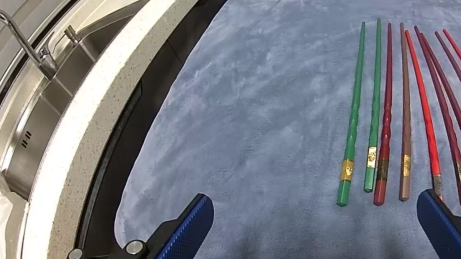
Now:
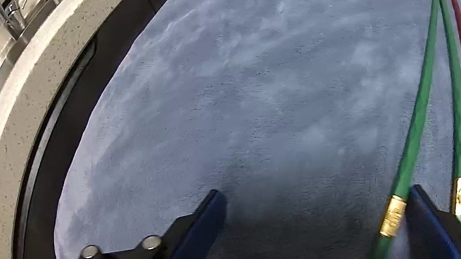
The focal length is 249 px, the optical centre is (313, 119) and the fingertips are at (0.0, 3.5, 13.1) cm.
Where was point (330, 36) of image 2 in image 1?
[298, 74]
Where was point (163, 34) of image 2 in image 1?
[194, 79]
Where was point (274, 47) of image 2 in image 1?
[265, 85]
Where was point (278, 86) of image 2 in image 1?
[268, 107]
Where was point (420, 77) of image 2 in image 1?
[351, 92]
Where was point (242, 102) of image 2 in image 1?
[249, 117]
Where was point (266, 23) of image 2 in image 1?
[260, 69]
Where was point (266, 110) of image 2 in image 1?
[262, 121]
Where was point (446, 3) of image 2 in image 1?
[380, 36]
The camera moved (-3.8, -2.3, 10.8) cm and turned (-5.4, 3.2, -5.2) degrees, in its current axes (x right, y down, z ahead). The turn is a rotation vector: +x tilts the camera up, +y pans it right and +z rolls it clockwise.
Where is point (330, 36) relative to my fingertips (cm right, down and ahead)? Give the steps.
In image 1: (298, 74)
Lens distortion: small
Without the rotation = (298, 74) rotated by (5.4, -3.2, 5.2) degrees = (289, 47)
Disparity in x = 289 - 330 = -41 px
Pixels from centre = 289 - 313 = -24 px
Depth = (focal length * move right - pixels from centre * move ahead) / disparity = (249 * (-3.8) - (-24) * 10.8) / (-41) = (-946.2 - (-259.2)) / (-41) = -687 / (-41) = 16.8 cm
Right of the camera ~ 1.3 cm
Down from the camera ~ -5.9 cm
Offset = (right, down, depth) - fingertips = (1.3, -5.9, 16.8) - (0.0, 3.5, 13.1) = (1.3, -9.4, 3.7) cm
Between the fingers? no
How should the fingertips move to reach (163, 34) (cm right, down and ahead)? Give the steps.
In image 1: (194, 79)
Lens distortion: too large to triangulate
Depth ~ 17.8 cm
Right of the camera ~ -12.9 cm
Down from the camera ~ -7.4 cm
Offset = (right, down, depth) - fingertips = (-12.9, -7.4, 17.8) - (0.0, 3.5, 13.1) = (-12.9, -10.9, 4.7) cm
Between the fingers? no
